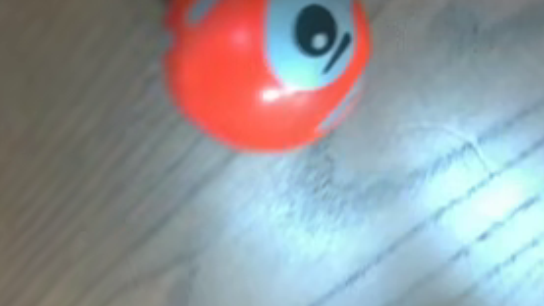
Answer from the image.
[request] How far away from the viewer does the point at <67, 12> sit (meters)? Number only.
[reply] 0.202
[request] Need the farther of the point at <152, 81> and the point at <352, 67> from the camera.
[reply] point at <152, 81>
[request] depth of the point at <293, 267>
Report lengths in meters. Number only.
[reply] 0.250
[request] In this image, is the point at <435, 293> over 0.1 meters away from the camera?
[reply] Yes.
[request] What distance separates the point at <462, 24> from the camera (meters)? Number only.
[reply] 0.210
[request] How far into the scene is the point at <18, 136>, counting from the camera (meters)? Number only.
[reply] 0.220
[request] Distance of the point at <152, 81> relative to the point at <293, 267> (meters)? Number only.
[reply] 0.091
